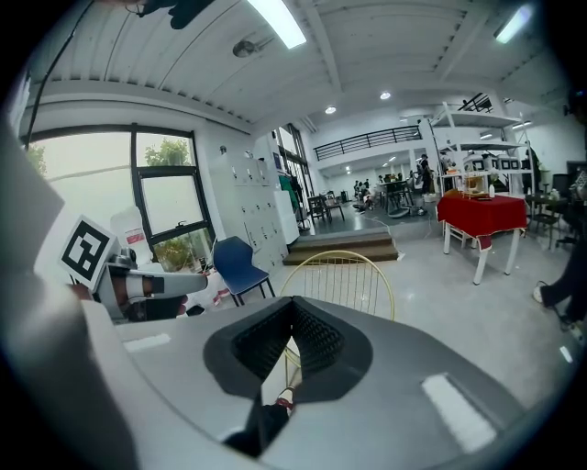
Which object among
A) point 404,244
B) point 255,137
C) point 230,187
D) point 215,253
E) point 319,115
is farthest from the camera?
point 319,115

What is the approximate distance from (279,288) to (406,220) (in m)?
2.431

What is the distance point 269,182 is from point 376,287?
2.143 m

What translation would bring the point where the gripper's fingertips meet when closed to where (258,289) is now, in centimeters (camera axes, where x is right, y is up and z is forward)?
(-45.9, -72.7, 163.4)

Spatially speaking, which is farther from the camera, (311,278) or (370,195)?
(370,195)

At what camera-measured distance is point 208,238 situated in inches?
77.58

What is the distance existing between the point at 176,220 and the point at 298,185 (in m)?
2.640

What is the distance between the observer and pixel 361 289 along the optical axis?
1303 mm

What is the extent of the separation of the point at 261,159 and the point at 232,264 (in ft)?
5.702

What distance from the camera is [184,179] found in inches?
62.94

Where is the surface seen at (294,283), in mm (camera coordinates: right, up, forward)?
(22, -682, 1753)

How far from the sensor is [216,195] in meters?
1.729

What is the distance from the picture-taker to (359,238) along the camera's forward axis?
7.135 feet

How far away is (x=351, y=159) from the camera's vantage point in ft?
13.582

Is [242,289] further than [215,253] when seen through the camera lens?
No

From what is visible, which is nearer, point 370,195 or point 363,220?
point 363,220

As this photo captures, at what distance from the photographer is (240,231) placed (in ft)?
5.605

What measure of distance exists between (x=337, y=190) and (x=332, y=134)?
2.014m

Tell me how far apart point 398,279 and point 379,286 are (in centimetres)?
24.6

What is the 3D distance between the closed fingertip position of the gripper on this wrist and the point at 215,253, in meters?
1.414

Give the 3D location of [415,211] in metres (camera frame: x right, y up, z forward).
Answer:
(2.442, 0.389, 2.219)

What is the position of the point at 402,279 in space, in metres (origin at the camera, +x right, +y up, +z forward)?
(1.166, -0.518, 1.217)

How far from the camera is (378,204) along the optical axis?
13.275 ft

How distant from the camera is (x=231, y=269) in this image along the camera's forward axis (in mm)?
1341

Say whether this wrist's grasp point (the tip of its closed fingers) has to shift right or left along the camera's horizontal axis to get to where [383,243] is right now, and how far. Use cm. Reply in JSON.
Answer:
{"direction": "right", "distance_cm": 138.4}

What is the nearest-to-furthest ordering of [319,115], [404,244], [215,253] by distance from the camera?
[215,253]
[404,244]
[319,115]

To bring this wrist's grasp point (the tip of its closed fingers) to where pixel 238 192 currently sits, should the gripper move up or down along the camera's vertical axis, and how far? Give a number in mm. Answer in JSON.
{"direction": "up", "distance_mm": 535}
